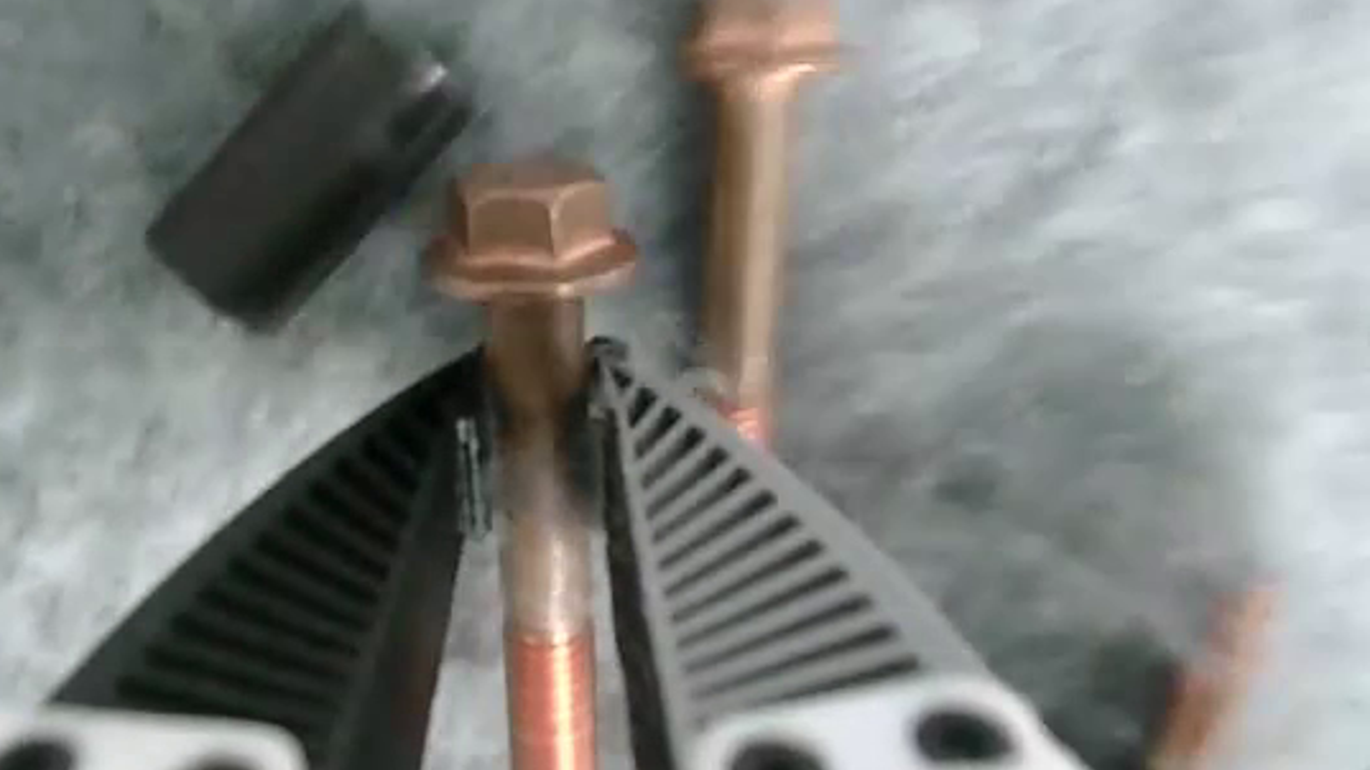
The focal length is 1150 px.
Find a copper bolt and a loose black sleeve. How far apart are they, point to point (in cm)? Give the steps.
Copper bolt: pixel (526, 238), depth ≈ 11.4 cm
Loose black sleeve: pixel (304, 164), depth ≈ 11.5 cm
Gap in the image plane ≈ 2.3 cm
Depth gap = 11.5 - 11.4 = 0.1 cm
Distance = √(gap in the image plane² + depth gap²) = √(2.3² + 0.1²) = 2.3 cm
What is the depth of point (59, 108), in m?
0.122
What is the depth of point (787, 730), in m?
0.076
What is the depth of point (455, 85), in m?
0.128
